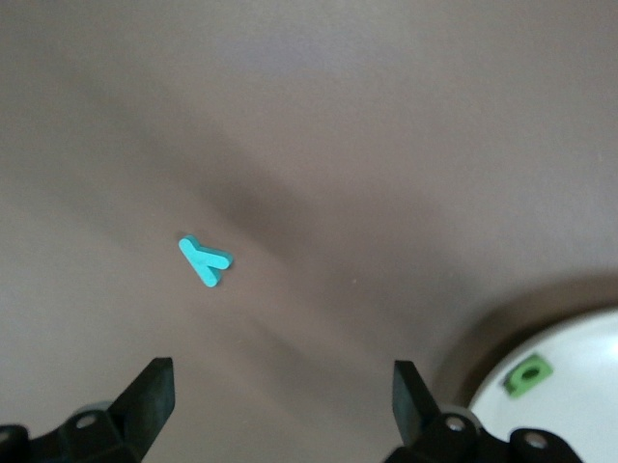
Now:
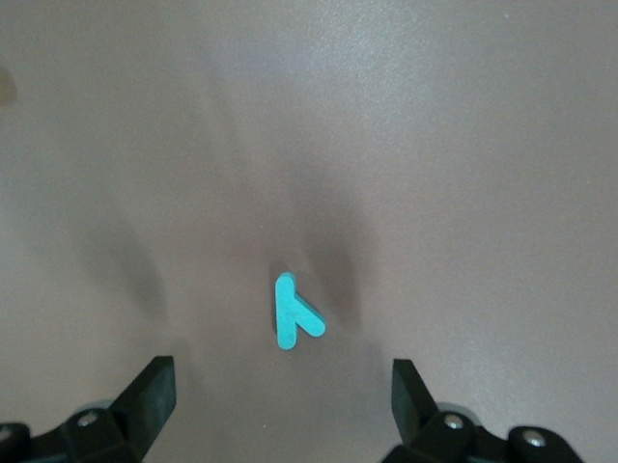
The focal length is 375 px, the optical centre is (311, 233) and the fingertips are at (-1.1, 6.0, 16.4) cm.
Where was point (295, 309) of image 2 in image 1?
[202, 257]
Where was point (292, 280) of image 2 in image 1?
[189, 240]
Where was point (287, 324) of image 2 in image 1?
[202, 269]
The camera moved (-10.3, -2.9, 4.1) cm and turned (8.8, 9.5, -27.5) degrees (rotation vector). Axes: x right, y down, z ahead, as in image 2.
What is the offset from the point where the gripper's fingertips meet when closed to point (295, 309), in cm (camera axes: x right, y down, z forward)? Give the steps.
Match in image 1: (202, 257)
Lens distortion: small
With the camera's turn undone = (202, 257) rotated by (-8.8, -9.5, 27.5) degrees = (118, 244)
Disparity in x = 118 - 295 = -177 px
Pixels from centre = 118 - 311 = -193 px
Depth = (focal length * move right - pixels from centre * move ahead) / disparity = (375 * (-10.3) - (-193) * 4.1) / (-177) = (-3862.5 - (-791.3)) / (-177) = -3071.2 / (-177) = 17.4 cm
Right of the camera = (x - centre x) * depth / focal length = (295 - 311) * 17.4 / 375 = -0.7 cm
Down from the camera = (y - centre y) * depth / focal length = (309 - 233) * 17.4 / 375 = 3.5 cm
From the fingertips = (right, down, depth) - fingertips = (-0.7, 3.5, 17.4) - (-1.1, 6.0, 16.4) = (0.4, -2.5, 1.0) cm
Between the fingers? no
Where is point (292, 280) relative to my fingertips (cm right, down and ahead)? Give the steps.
Match in image 1: (189, 240)
Lens distortion: small
With the camera's turn undone = (189, 240) rotated by (-8.8, -9.5, 27.5) degrees = (115, 221)
Disparity in x = 115 - 292 = -177 px
Pixels from centre = 115 - 311 = -196 px
Depth = (focal length * move right - pixels from centre * move ahead) / disparity = (375 * (-10.3) - (-196) * 4.1) / (-177) = (-3862.5 - (-803.6)) / (-177) = -3058.9 / (-177) = 17.3 cm
Right of the camera = (x - centre x) * depth / focal length = (292 - 311) * 17.3 / 375 = -0.9 cm
Down from the camera = (y - centre y) * depth / focal length = (280 - 233) * 17.3 / 375 = 2.2 cm
From the fingertips = (right, down, depth) - fingertips = (-0.9, 2.2, 17.3) - (-1.1, 6.0, 16.4) = (0.2, -3.8, 0.9) cm
Between the fingers? no
